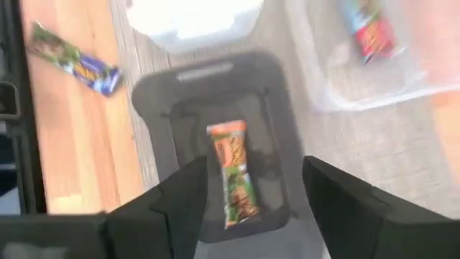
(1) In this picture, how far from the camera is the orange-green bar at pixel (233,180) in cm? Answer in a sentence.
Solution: In camera coordinates, the orange-green bar at pixel (233,180) has a depth of 25.6 cm.
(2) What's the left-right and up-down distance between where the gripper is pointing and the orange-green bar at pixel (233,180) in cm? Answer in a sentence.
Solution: In the wrist camera view, aligning the jaws with the orange-green bar at pixel (233,180) takes a move of 0.7 cm left and 8.7 cm down.
